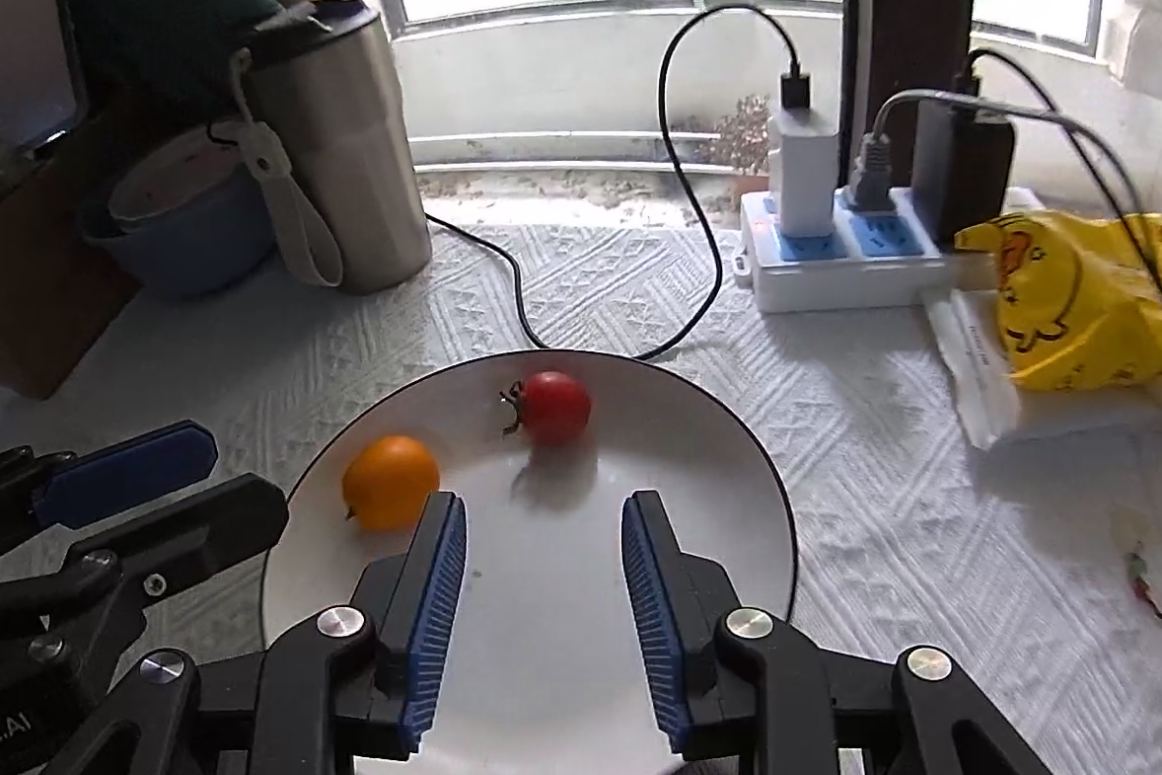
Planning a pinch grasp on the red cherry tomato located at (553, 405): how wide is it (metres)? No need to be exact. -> I'd say 0.03 m.
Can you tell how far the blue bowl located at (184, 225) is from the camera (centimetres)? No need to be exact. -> About 31 cm.
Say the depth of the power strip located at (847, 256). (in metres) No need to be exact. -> Roughly 0.26 m from the viewpoint.
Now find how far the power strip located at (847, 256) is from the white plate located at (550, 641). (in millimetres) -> They're about 211 mm apart.
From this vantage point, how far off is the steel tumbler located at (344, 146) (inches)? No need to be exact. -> Approximately 11 in.
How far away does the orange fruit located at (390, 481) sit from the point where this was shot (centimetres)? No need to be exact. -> About 21 cm from the camera.
